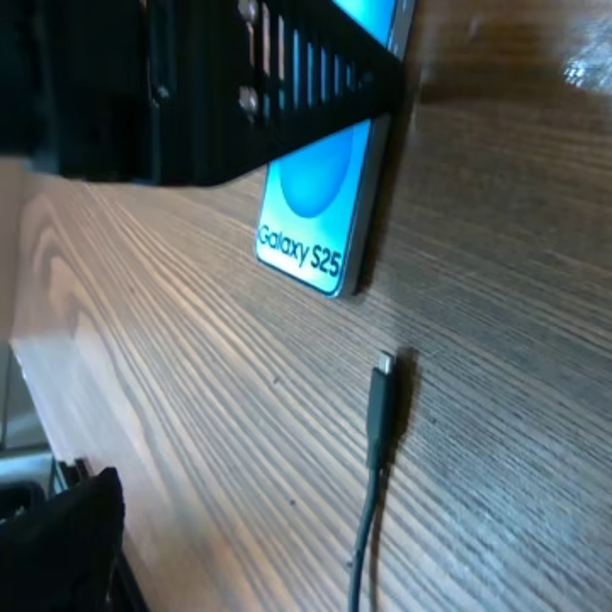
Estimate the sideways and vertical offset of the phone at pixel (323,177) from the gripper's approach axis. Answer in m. 0.025 m left; 0.029 m up
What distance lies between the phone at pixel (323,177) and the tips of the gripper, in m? Approximately 0.138 m
